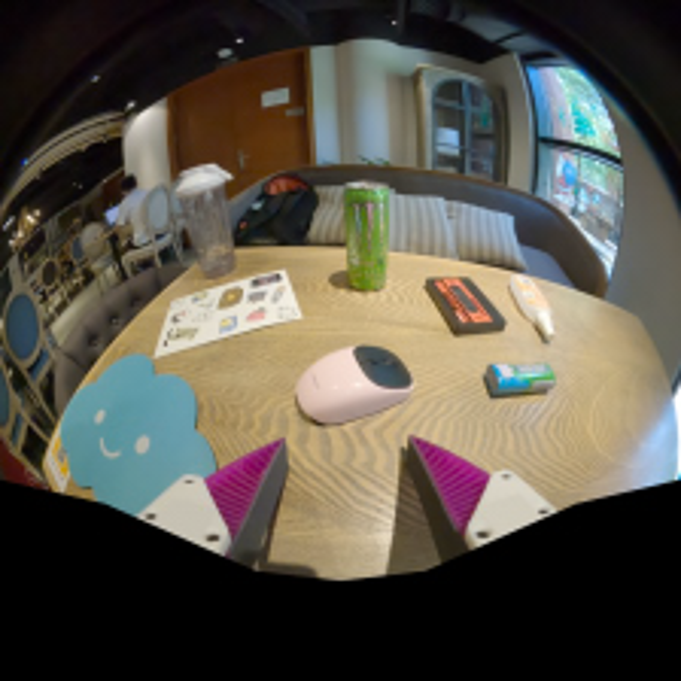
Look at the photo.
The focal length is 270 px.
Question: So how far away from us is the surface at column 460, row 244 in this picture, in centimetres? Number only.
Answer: 95.4

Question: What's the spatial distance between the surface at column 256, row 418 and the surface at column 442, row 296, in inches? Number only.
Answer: 10.8

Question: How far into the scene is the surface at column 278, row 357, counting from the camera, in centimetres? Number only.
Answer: 28.7

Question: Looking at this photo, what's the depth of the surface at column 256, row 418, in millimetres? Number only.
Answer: 228

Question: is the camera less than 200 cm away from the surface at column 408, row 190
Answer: yes

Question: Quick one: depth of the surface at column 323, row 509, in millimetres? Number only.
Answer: 165

